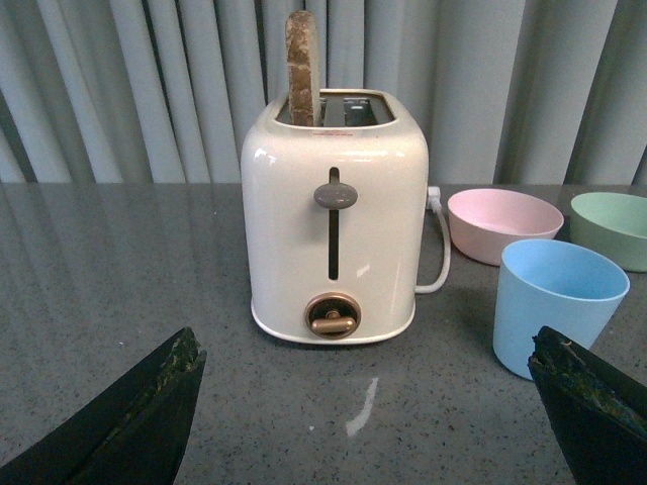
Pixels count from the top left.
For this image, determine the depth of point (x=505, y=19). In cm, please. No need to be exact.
about 49 centimeters
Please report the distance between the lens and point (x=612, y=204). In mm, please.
about 479 millimeters
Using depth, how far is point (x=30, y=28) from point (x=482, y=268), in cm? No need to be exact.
about 64 centimeters
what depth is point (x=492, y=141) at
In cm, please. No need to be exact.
about 59 centimeters
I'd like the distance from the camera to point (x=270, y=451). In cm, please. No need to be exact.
about 24 centimeters
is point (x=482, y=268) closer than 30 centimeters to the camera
no
